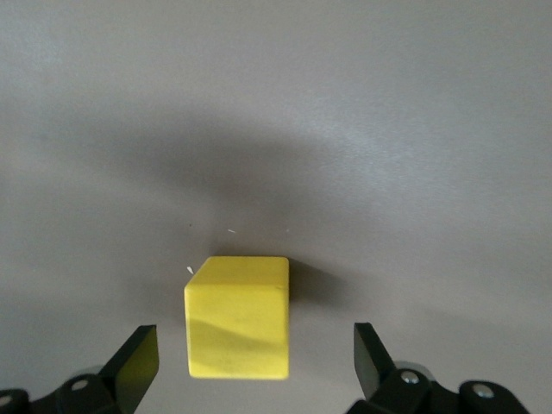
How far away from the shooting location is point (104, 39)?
0.182 meters

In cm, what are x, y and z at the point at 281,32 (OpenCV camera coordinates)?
(0.2, -9.4, 17.7)

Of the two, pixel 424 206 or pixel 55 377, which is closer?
pixel 424 206

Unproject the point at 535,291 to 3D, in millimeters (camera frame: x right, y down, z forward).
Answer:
(152, 49, 195)

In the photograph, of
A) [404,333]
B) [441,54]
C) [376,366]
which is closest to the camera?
[376,366]

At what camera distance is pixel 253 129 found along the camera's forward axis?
0.187 metres

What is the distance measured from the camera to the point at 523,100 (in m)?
0.178

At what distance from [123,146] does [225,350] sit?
4.97 inches

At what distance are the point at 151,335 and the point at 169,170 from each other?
92mm

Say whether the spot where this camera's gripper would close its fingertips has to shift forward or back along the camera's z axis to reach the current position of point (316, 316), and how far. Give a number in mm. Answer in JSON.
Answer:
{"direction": "forward", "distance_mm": 40}

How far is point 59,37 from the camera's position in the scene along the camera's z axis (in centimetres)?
18.3

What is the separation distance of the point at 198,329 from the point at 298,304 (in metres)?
0.069

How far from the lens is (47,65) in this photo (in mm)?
186

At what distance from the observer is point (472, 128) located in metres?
0.181

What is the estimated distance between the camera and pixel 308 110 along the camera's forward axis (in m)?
0.184

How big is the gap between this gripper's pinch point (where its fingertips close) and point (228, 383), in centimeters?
7.7

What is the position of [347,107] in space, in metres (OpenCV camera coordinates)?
(0.038, -0.055, 0.183)

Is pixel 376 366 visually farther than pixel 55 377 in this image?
No

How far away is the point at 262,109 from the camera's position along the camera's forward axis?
18.5cm

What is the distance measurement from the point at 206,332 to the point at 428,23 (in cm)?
19.2

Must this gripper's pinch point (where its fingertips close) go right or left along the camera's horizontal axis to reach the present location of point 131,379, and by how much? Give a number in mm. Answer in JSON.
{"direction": "left", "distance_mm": 44}

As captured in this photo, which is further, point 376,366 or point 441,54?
point 441,54

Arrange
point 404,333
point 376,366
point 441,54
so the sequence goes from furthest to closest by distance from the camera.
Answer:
point 404,333
point 441,54
point 376,366

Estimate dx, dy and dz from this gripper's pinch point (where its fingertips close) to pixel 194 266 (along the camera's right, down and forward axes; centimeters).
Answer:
(-4.0, -2.4, 3.8)

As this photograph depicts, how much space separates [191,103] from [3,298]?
0.570 ft

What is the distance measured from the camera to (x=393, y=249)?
19.5 centimetres

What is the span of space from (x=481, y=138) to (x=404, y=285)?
94 mm
